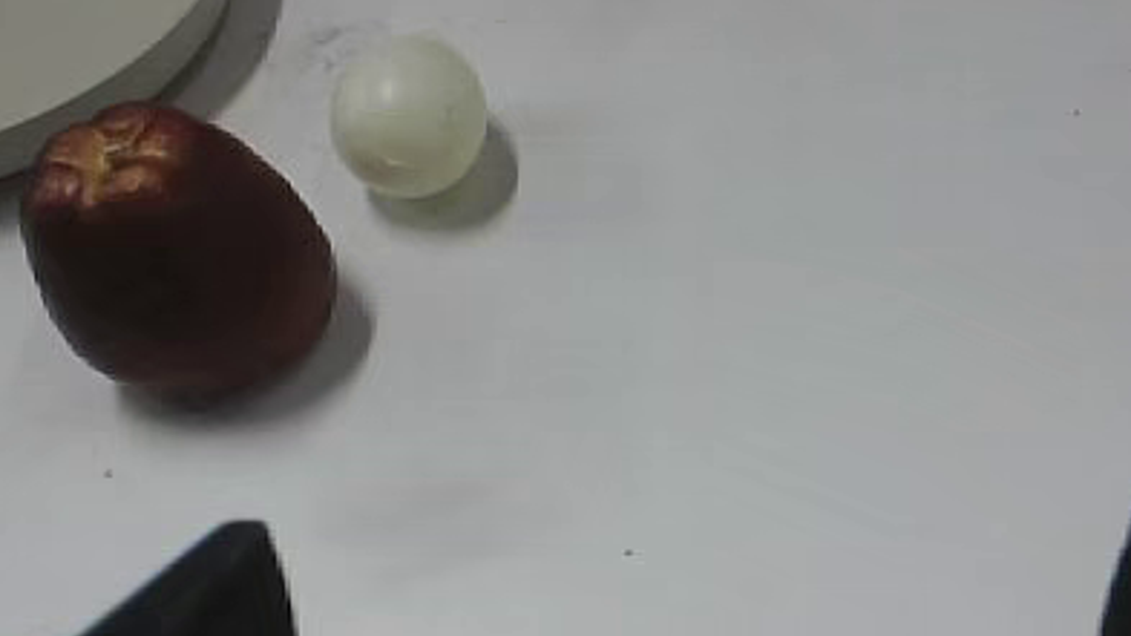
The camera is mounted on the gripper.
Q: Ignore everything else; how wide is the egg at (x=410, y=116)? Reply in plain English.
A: Something like 1.8 inches.
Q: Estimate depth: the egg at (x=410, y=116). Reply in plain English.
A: It's roughly 15.9 inches from the lens.
